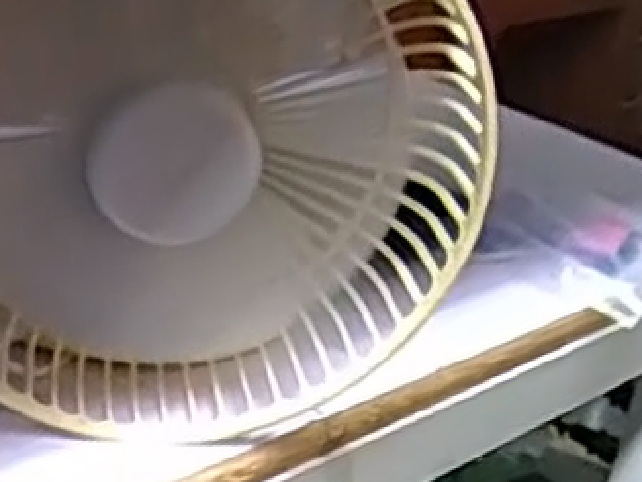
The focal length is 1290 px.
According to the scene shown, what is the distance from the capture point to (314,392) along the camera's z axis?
1.485 feet

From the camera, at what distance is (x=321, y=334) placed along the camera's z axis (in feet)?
1.569

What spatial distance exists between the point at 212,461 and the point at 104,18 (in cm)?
15.4

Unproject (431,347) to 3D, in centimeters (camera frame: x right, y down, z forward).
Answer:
(5.1, 5.1, 63.2)

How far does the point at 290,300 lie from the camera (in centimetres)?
48.2

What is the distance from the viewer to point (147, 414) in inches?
17.80

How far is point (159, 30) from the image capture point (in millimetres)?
418

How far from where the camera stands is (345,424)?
0.488 metres

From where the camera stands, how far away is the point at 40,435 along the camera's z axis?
0.427m

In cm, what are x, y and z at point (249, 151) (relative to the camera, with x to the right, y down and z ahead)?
(-2.3, -2.8, 40.7)

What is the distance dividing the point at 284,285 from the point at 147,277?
0.168 ft

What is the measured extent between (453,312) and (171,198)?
25.6 centimetres

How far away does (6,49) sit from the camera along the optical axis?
40.4cm

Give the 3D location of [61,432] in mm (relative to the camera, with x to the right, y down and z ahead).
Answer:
(-88, 65, 432)

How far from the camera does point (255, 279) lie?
1.573 ft
